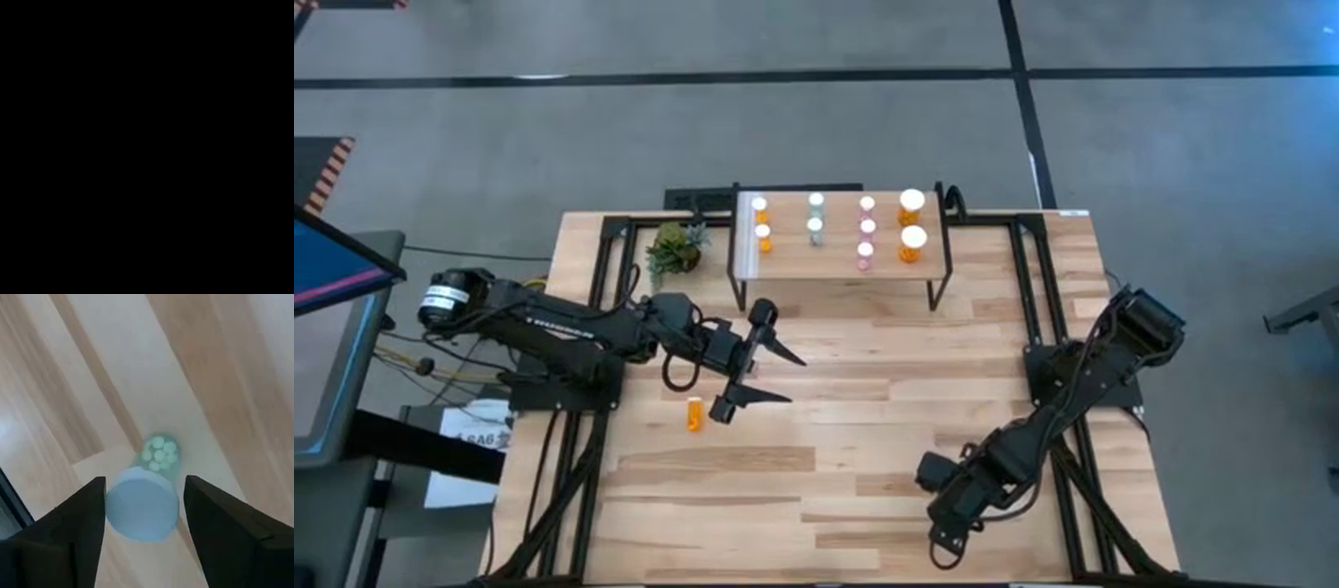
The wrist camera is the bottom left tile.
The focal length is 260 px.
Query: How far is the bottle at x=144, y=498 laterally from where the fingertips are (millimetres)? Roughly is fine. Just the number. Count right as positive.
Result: -2
